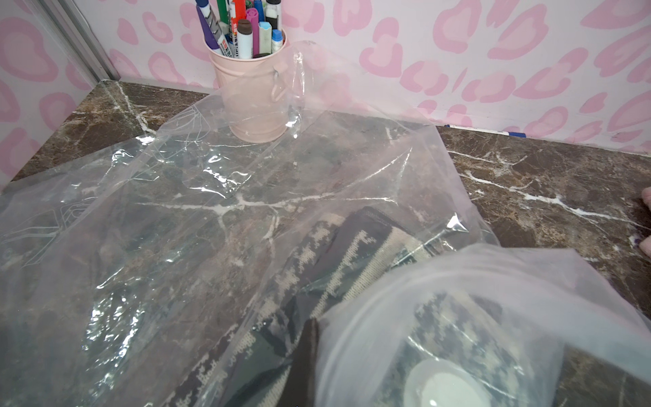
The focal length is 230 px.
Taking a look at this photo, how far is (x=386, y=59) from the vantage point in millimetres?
355

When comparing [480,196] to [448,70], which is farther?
[448,70]

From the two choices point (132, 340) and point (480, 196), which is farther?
point (480, 196)

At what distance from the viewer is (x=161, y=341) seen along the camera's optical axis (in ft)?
0.695

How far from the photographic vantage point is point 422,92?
38.9 cm

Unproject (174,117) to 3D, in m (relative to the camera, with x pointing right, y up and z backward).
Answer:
(-0.220, 0.121, -0.347)

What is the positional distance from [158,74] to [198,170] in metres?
0.241

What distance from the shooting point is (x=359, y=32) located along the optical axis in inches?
12.97

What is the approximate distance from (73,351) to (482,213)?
1.551 feet

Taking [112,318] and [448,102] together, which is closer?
[112,318]

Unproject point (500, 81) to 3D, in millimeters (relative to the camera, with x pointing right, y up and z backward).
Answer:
(292, 183, -364)

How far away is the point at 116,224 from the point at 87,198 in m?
0.055

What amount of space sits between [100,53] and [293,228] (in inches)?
17.22

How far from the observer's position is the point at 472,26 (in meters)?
0.313

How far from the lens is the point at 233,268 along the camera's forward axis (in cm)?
25.0

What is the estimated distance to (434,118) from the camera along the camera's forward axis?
16.62 inches

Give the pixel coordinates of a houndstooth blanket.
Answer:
(356, 244)

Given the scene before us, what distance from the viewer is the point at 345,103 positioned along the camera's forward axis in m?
0.405
